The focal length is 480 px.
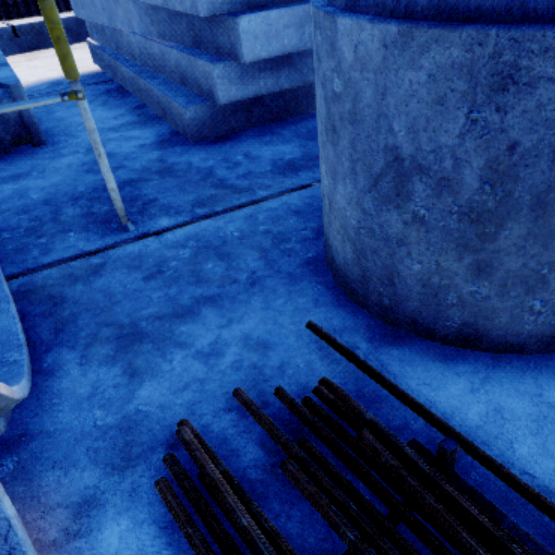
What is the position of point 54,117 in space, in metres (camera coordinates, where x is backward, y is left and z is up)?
(-5.25, 2.19, 1.56)

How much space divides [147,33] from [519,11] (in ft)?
14.8

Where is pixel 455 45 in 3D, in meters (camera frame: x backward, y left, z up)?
(-1.39, -0.51, 0.64)

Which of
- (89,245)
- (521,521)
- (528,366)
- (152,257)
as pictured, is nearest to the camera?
(521,521)

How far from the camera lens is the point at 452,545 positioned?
1197 millimetres

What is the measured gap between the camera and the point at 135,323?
2.32 m

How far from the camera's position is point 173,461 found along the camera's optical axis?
152 centimetres

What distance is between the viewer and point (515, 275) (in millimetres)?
1664

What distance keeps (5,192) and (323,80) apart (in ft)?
9.25

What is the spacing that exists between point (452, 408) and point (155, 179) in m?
2.80

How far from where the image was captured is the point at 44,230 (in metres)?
3.21

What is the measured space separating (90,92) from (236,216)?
3.81 m

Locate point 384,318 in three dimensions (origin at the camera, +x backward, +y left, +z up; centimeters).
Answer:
(-211, -49, -19)

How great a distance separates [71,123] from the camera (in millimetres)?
5028

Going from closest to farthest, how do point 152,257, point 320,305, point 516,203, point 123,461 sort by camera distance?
1. point 516,203
2. point 123,461
3. point 320,305
4. point 152,257

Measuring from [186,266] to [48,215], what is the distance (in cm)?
127

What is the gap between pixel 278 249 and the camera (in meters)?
2.73

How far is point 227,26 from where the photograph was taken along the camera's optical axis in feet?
12.6

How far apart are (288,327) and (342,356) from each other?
0.31 m

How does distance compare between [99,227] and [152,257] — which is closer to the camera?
[152,257]

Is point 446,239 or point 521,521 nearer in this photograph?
point 521,521

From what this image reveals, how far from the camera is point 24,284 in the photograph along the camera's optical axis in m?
2.71
